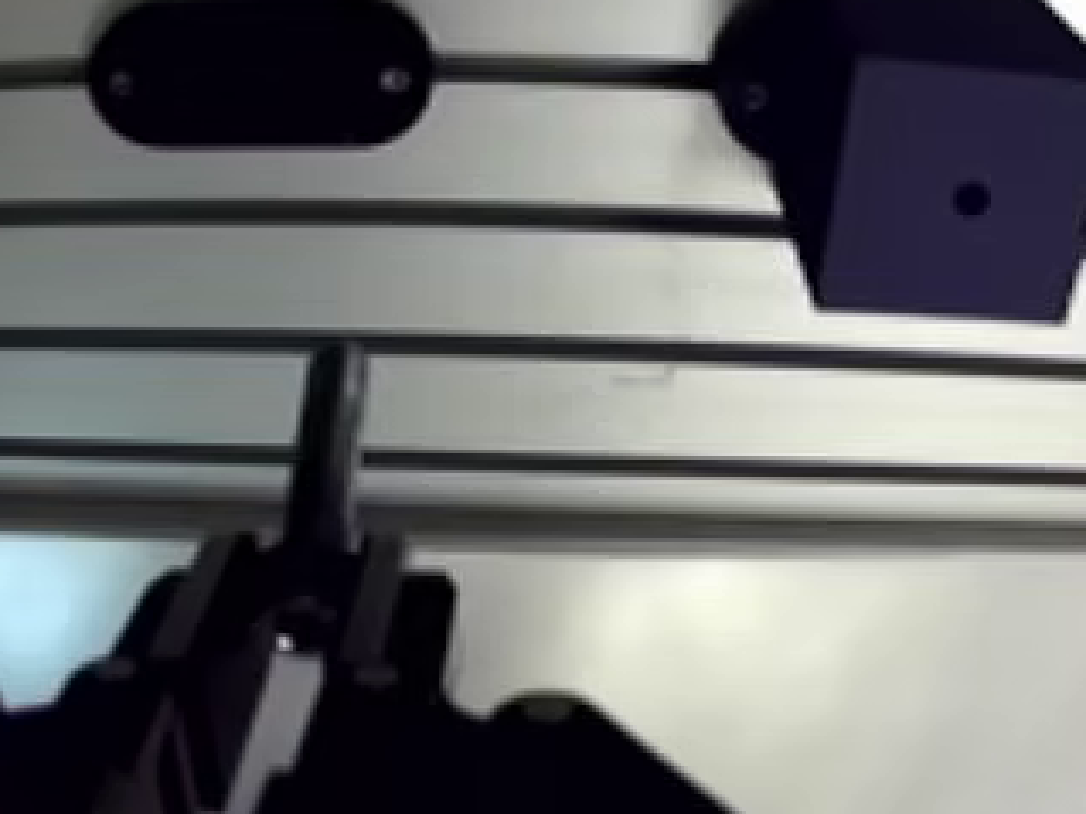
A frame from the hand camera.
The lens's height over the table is 37 centimeters.
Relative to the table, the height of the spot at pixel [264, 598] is 25 centimeters.
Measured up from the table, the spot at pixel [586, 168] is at 0 centimeters.
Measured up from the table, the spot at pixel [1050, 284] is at 7 centimeters.
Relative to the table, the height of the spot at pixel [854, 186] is 7 centimeters.
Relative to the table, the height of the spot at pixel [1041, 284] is 7 centimeters.
